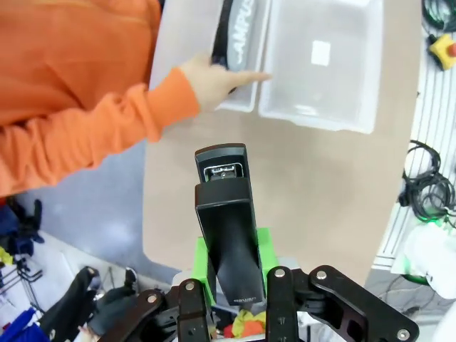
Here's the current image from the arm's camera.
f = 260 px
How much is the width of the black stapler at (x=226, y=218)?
The width across the black stapler at (x=226, y=218) works out to 26 millimeters.
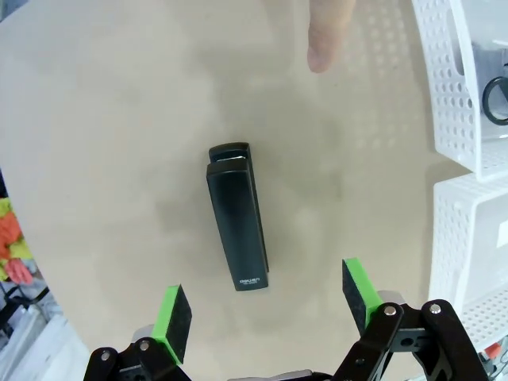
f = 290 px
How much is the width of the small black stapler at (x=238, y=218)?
The width across the small black stapler at (x=238, y=218) works out to 30 millimeters.
